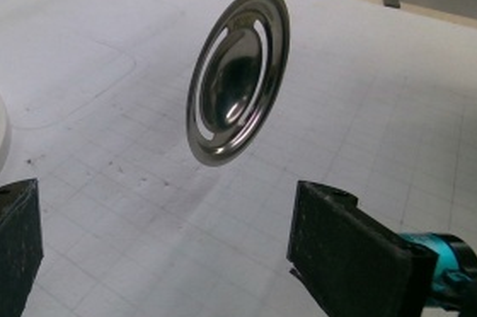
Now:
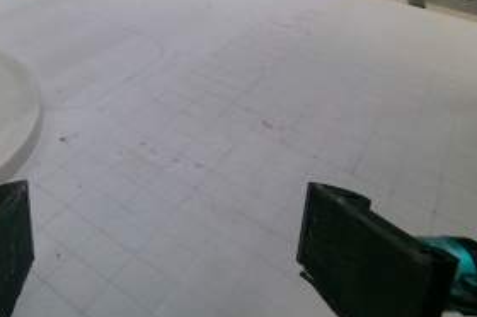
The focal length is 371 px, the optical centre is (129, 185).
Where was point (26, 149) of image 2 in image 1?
out of view
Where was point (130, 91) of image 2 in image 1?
[100, 107]
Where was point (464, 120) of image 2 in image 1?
[433, 124]
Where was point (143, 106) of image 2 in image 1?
[113, 123]
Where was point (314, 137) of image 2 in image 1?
[284, 148]
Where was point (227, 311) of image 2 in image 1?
out of view
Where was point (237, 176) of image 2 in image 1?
[205, 193]
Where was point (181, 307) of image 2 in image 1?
out of view
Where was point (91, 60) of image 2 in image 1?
[61, 76]
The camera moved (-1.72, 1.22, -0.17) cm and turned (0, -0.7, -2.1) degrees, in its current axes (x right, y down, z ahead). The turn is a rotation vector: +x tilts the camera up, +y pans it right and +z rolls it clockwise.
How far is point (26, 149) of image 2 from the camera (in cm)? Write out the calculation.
In image 1: out of view, so can't triangulate
Depth ≈ 22.4 cm
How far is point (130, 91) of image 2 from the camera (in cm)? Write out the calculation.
In image 1: (100, 107)
Lens distortion: small
Corrected for the turn = (100, 107) rotated by (0, 0.7, 2.1) degrees = (107, 106)
Disparity in x = 107 − 130 = -23 px
Pixels from centre = 107 − 129 = -22 px
Depth = (focal length × move right − pixels from centre × move ahead) / disparity = (371 × (-1.72) − (-22) × (-0.17)) / (-23) = (-638.12 − 3.74) / (-23) = -641.86 / (-23) = 27.9 cm
